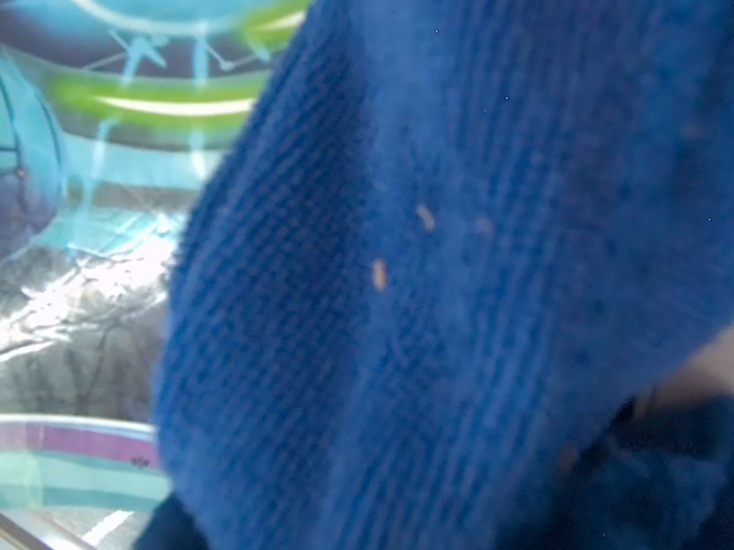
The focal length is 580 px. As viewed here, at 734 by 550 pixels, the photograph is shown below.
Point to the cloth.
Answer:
(508, 261)

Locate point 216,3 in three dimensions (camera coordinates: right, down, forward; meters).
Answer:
(-0.021, -0.036, 0.083)

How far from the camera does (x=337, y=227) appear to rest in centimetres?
6.5

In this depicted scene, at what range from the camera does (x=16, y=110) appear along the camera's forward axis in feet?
0.338

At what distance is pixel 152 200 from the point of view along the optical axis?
0.094m

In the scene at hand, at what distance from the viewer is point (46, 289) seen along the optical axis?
4.17 inches

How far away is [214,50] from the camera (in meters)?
0.084

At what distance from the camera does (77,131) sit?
3.86 inches

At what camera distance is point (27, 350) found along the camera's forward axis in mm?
111

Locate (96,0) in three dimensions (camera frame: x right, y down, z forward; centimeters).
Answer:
(-4.1, -4.0, 9.3)

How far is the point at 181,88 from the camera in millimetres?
88
